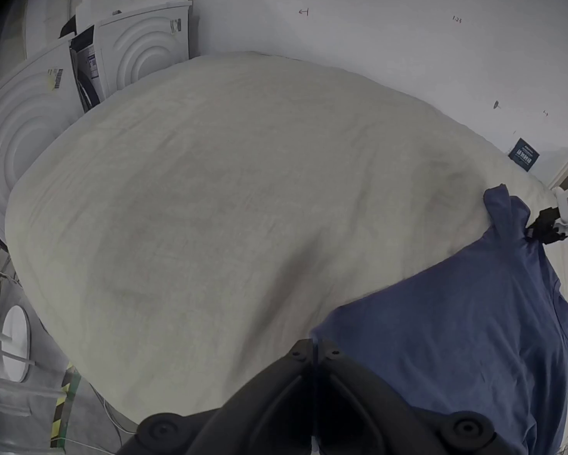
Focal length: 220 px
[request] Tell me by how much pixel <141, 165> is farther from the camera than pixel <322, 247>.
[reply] Approx. 7.1 cm.
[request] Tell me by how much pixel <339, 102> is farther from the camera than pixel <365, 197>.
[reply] Approx. 20.8 cm.
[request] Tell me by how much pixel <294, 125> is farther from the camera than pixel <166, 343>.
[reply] Approx. 22.1 cm.
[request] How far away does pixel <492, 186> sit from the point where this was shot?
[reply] Approx. 36.5 cm.
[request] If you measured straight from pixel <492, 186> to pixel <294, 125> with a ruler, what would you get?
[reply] Approx. 48.8 cm.
